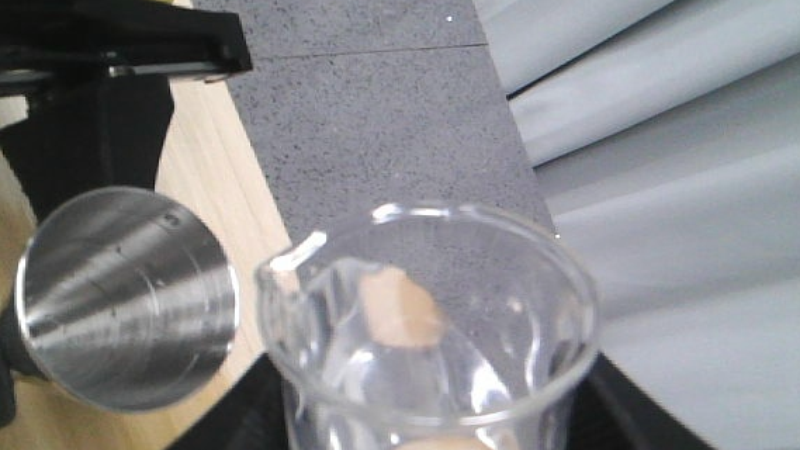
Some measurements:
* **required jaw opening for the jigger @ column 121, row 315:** 4 centimetres
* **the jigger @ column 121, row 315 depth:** 15 centimetres
